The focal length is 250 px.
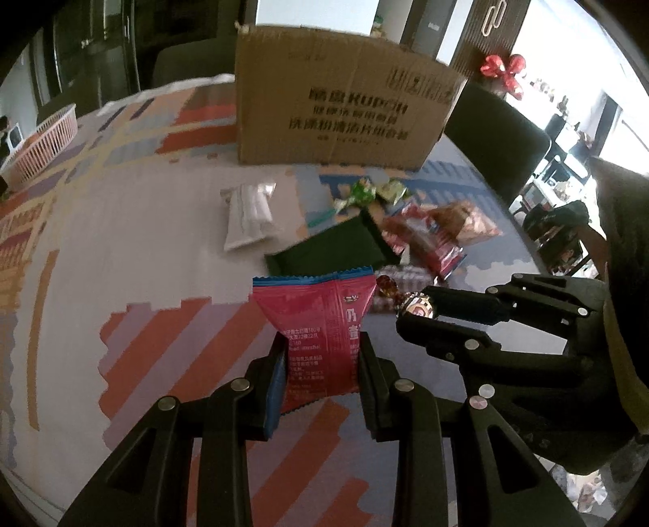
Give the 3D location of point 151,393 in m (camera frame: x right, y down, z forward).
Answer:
(-0.115, 0.079, 0.125)

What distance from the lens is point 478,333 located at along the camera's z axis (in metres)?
0.102

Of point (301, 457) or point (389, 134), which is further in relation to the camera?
point (389, 134)

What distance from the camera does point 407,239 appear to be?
0.211 metres

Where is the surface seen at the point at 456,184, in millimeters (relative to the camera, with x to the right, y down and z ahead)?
(192, -130, 301)

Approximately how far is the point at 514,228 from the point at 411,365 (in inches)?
11.19

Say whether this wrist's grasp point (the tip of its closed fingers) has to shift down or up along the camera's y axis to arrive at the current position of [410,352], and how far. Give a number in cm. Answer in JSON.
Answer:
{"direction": "down", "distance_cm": 2.2}

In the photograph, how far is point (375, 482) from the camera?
0.386ft

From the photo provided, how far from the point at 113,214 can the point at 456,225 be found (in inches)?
13.61

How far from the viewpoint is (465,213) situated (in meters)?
0.201

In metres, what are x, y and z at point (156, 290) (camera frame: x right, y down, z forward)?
(-0.127, 0.012, 0.162)

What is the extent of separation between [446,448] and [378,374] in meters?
0.102

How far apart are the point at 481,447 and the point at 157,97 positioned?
696 mm

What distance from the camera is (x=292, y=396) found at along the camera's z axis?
109 millimetres

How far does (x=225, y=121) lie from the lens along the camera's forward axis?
0.992 feet

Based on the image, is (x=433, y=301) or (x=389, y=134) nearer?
(x=433, y=301)

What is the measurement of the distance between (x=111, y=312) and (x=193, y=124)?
0.993ft

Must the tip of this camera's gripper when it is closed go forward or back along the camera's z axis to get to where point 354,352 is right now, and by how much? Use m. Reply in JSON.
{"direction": "back", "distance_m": 0.028}

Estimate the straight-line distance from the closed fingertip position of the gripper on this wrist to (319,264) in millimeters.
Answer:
64

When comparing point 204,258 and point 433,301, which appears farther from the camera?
point 204,258

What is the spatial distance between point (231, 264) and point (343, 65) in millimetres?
197

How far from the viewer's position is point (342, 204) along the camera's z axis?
0.221 metres

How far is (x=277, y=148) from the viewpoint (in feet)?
0.768

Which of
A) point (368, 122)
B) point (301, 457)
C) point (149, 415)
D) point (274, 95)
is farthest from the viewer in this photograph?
point (368, 122)

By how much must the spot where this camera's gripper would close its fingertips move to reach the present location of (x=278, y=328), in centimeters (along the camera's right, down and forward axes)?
(-1.8, -1.2, -2.6)

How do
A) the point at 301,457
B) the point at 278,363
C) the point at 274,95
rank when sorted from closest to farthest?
the point at 278,363
the point at 301,457
the point at 274,95

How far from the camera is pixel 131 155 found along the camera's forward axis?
0.243 meters
